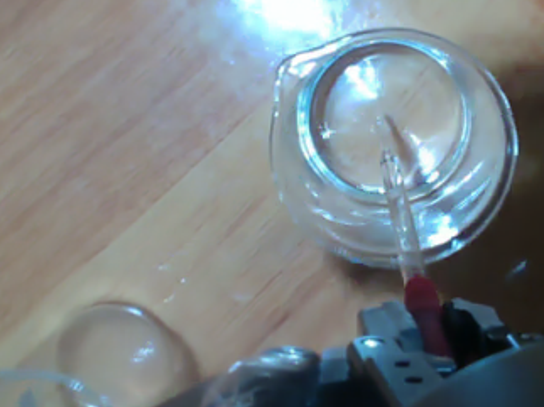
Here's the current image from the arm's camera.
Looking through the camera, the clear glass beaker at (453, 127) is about 34cm away.
